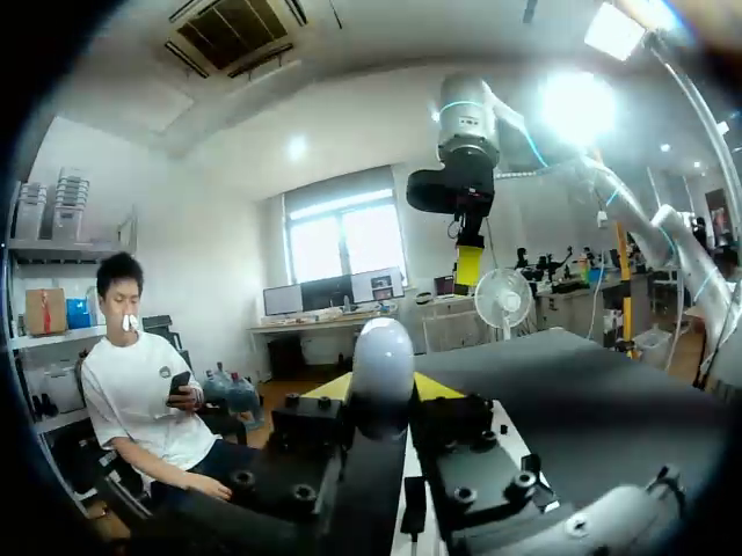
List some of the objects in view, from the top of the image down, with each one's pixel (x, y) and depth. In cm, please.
computer monitor: [385, 284], 269.3 cm
computer monitor: [331, 292], 276.9 cm
white electric fan: [503, 297], 110.6 cm
computer monitor: [289, 299], 282.7 cm
blue water jug: [212, 388], 152.7 cm
blue water jug: [242, 397], 152.8 cm

